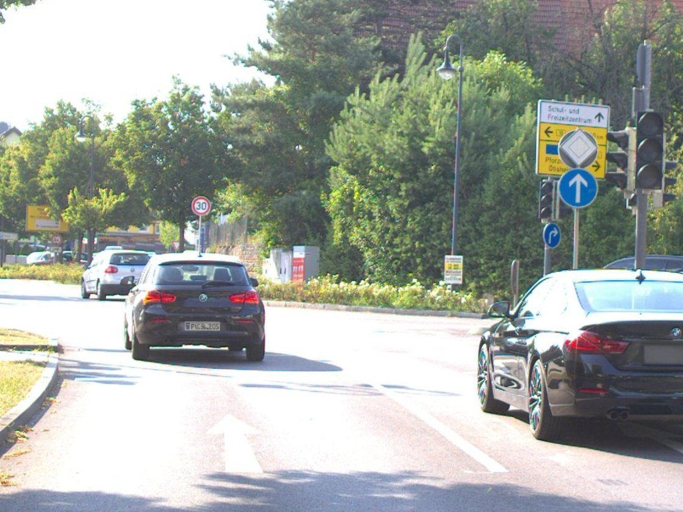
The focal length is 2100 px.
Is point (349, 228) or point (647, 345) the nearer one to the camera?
point (647, 345)

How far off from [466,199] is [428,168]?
1.97 meters

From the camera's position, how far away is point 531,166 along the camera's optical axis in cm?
5356

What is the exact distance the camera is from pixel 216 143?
67642 mm

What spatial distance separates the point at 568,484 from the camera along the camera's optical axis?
543 inches

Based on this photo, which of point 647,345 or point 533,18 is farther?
point 533,18

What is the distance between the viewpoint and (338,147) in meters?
69.0

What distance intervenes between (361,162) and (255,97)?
955 centimetres

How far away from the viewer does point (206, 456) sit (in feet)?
50.0

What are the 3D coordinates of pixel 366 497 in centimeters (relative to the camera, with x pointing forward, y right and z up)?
(1290, 15, -148)

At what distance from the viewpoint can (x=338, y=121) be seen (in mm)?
69489

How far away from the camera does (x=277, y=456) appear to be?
1530cm

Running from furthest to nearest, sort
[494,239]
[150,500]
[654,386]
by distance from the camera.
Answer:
[494,239], [654,386], [150,500]

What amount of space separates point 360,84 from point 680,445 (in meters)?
54.1

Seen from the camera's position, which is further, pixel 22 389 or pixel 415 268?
pixel 415 268

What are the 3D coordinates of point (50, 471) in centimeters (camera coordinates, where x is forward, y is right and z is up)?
(1420, -197, -145)

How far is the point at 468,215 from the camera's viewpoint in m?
56.4

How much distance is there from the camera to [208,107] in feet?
225

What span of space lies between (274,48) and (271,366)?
44.2 metres

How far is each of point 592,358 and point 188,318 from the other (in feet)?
38.6

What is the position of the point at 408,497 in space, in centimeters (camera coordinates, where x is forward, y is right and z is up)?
(1290, 41, -148)

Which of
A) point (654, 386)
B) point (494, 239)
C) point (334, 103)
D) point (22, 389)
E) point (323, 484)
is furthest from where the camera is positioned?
point (334, 103)

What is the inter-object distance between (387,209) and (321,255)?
206 inches
